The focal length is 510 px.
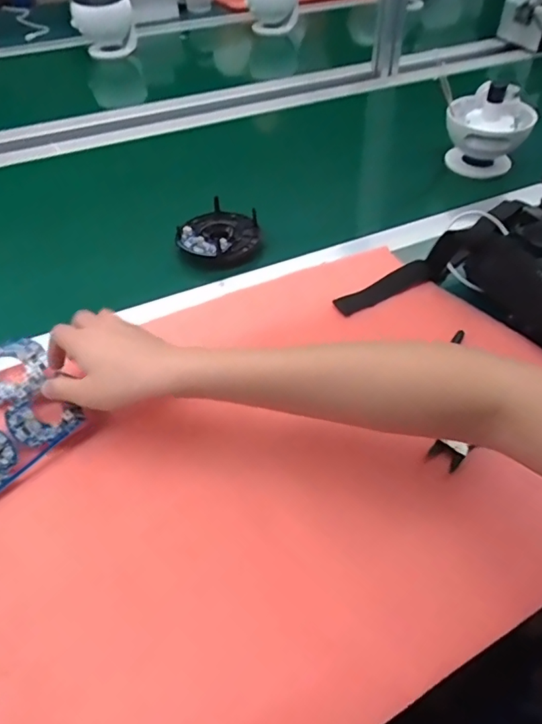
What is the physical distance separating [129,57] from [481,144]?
85.7cm

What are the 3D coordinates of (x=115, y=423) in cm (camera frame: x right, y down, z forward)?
(-13.1, 5.2, 43.3)

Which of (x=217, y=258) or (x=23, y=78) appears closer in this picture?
(x=217, y=258)

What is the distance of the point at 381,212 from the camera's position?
134.0cm

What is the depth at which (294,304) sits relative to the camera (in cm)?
52.5

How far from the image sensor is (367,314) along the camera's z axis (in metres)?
0.52

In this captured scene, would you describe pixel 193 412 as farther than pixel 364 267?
No

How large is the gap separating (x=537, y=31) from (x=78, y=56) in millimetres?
1019

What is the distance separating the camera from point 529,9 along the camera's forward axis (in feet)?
3.51

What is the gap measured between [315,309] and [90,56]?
3.272 feet

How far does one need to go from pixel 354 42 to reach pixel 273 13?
1.979ft

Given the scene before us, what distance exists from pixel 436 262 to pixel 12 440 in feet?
1.50

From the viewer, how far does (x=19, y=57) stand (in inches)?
46.10

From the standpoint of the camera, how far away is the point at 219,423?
43.3 cm

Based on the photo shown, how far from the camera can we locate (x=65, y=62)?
3.829ft

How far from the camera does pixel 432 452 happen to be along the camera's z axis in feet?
1.34

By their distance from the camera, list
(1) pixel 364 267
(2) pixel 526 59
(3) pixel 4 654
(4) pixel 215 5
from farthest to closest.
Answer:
(4) pixel 215 5 > (2) pixel 526 59 > (1) pixel 364 267 > (3) pixel 4 654

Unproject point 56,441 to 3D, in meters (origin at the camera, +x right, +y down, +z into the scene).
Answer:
(-0.175, 0.065, 0.423)

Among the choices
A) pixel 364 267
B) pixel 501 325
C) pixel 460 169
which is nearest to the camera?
pixel 501 325

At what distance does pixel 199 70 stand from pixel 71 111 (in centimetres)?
44.9

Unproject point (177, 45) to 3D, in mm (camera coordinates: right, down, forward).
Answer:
(-232, -787, 1258)

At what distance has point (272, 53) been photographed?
1.28m

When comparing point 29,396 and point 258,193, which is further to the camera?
point 258,193
